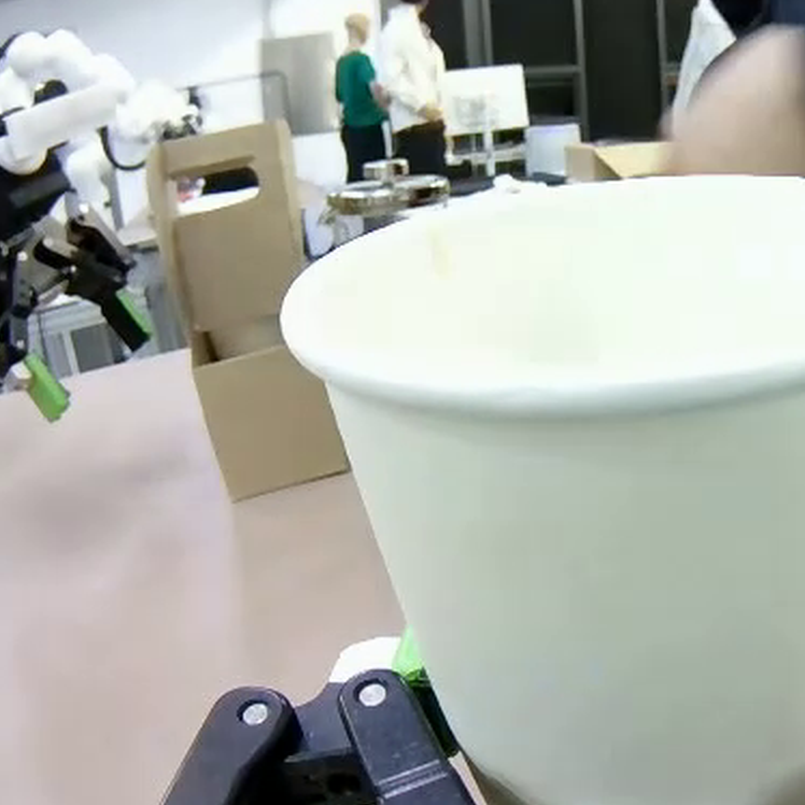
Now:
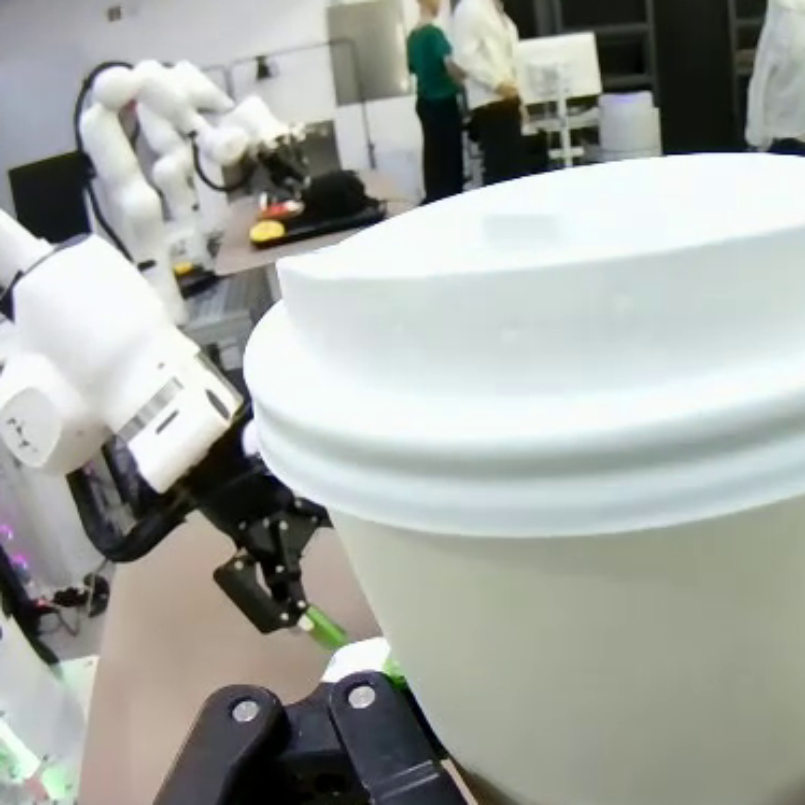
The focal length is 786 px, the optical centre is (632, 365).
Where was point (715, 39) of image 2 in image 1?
[645, 84]
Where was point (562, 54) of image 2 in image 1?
[490, 86]
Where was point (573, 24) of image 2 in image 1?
[502, 60]
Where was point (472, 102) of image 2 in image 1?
[396, 126]
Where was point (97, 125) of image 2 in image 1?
[9, 89]
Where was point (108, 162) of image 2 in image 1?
[13, 127]
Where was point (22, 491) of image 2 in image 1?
out of view
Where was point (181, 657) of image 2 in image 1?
out of view
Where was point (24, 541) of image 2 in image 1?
out of view
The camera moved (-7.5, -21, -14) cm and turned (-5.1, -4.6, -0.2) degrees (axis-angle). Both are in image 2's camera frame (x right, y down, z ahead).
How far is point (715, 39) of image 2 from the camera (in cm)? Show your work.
Same point in image 1: (645, 84)
Lens distortion: too large to triangulate
Depth by eye ≈ 628.9 cm
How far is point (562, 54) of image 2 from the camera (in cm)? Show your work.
Same point in image 1: (490, 86)
Lens distortion: too large to triangulate
Depth by eye ≈ 485.7 cm
